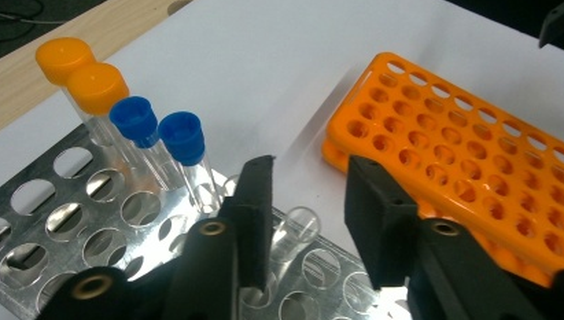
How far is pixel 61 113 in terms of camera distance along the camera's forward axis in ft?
0.84

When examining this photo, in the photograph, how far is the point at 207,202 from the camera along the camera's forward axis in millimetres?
156

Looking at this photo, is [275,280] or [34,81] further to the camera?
[34,81]

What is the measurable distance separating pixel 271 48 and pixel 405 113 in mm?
166

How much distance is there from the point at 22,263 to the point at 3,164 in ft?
0.46

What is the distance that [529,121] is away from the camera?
0.33m

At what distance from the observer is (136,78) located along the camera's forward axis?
0.936 feet

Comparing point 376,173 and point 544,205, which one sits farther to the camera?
point 544,205

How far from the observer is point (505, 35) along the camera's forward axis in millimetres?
411

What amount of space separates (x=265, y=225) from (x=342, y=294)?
8.7 cm

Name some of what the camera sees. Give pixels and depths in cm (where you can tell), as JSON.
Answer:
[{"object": "metal rack", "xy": [59, 223], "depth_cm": 14.1}, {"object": "clear uncapped tube", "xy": [297, 227]}]

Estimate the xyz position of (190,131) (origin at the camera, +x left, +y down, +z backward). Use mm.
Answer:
(35, -11, -115)

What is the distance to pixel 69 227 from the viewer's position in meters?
0.14

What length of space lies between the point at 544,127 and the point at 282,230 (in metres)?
0.35

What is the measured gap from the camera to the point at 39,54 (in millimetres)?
124

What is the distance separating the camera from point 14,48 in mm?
1120

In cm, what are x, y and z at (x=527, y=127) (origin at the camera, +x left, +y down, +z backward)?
(-21.5, -2.9, -25.7)
